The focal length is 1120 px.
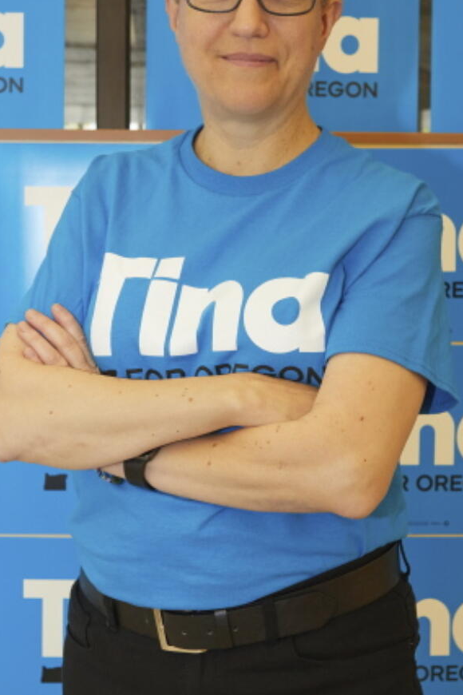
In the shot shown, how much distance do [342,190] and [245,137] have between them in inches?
5.5

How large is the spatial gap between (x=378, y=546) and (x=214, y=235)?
42 cm

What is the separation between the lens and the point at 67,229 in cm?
143

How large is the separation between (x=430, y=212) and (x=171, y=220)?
1.03 ft

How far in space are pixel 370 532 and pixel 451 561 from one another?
2.79 feet

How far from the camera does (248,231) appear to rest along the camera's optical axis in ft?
4.35

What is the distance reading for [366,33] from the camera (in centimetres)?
204

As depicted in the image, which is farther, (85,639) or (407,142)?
(407,142)

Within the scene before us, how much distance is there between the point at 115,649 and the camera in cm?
134

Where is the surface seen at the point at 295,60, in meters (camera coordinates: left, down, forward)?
(-0.08, -0.35, 1.35)

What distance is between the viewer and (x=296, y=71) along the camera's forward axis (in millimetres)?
1352

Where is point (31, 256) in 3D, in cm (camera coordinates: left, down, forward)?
(37, -17, 206)

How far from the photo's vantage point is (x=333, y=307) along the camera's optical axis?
129 cm

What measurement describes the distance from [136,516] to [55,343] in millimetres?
236

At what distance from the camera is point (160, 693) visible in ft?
4.27

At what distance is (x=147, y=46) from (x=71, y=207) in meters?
0.70

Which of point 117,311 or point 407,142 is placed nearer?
point 117,311

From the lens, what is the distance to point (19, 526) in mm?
2095

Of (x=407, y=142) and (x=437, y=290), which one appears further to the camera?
(x=407, y=142)

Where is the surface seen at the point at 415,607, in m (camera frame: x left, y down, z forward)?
(-0.23, 0.33, 1.43)

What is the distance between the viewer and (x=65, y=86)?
6.67 ft
